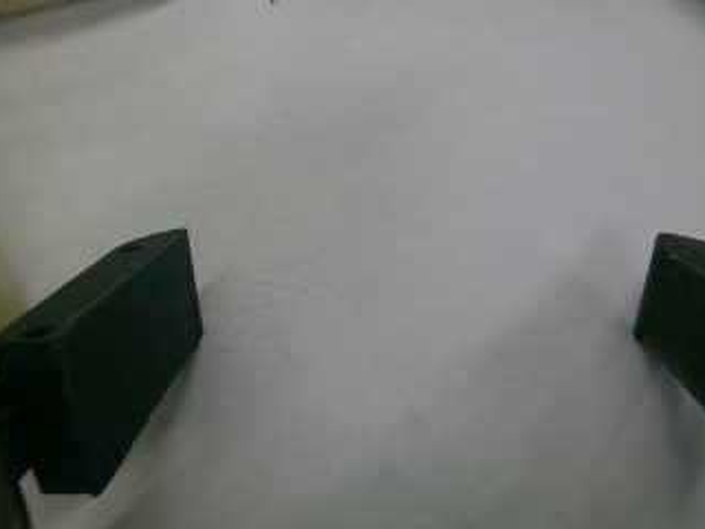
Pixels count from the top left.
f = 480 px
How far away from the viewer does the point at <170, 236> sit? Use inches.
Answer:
Its depth is about 3.4 inches.
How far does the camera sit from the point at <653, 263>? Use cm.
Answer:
7.9 centimetres or so.
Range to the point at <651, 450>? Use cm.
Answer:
About 8.6 centimetres.
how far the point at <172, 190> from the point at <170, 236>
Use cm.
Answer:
roughly 3.3 centimetres
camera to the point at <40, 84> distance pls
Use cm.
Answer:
The depth is 12.9 centimetres.
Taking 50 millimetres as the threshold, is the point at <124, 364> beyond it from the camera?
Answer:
yep
